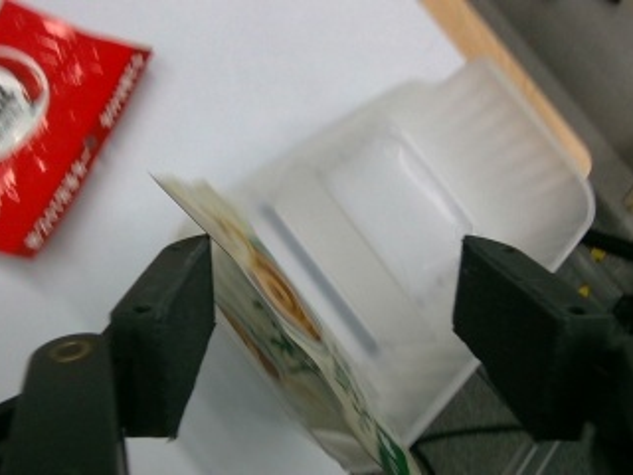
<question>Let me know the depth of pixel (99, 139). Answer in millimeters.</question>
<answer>about 251 mm</answer>
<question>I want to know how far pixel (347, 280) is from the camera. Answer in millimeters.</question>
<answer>about 296 mm</answer>
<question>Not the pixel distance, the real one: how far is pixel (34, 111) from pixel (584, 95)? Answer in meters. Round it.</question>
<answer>about 1.70 m</answer>
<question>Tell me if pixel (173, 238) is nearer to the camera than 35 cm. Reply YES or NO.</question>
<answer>YES</answer>
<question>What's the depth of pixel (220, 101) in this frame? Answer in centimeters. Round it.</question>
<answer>about 30 cm</answer>
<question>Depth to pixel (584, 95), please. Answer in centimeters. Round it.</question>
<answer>about 150 cm</answer>
